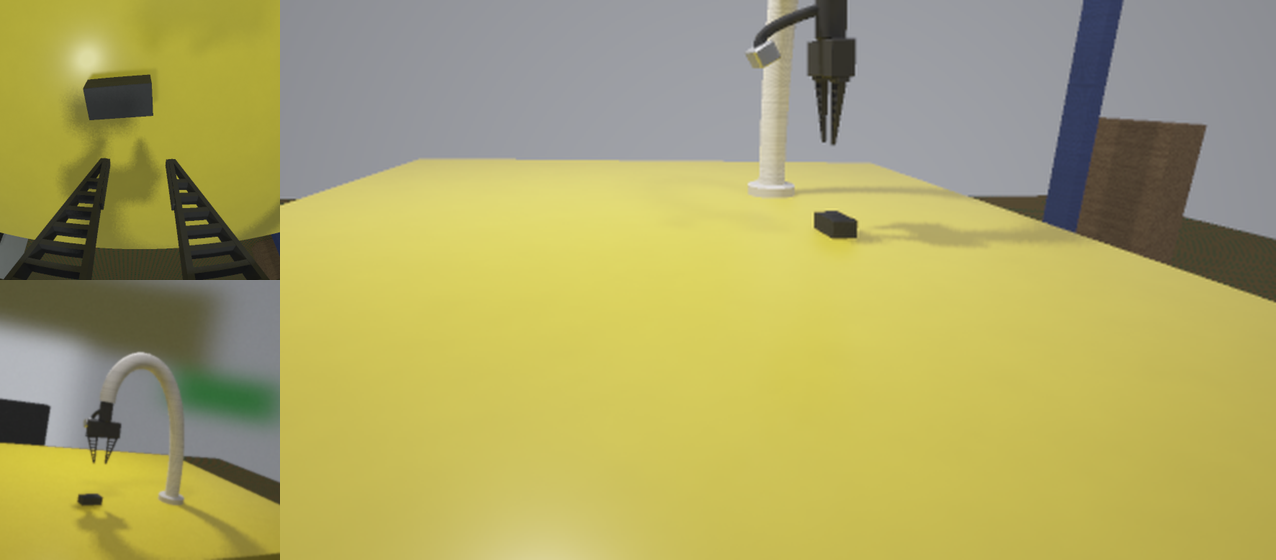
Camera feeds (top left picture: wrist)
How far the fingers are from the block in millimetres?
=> 99 mm.
